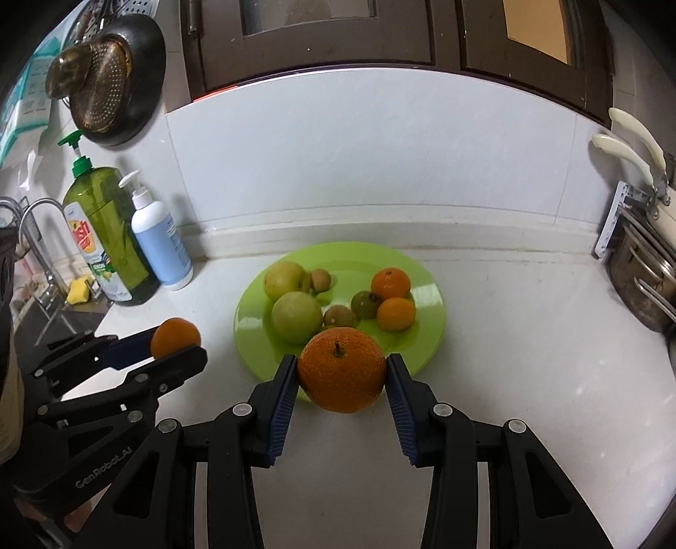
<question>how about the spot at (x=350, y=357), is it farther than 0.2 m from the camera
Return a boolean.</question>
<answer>False</answer>
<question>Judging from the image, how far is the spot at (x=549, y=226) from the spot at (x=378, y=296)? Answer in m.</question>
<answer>0.329 m.</answer>
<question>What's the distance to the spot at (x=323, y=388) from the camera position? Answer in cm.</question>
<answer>10.2 cm.</answer>
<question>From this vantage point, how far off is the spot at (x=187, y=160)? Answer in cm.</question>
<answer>29.2 cm.</answer>
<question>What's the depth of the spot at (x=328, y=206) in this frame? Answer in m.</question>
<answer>0.344 m.</answer>
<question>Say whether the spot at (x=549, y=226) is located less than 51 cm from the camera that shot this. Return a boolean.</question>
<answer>True</answer>
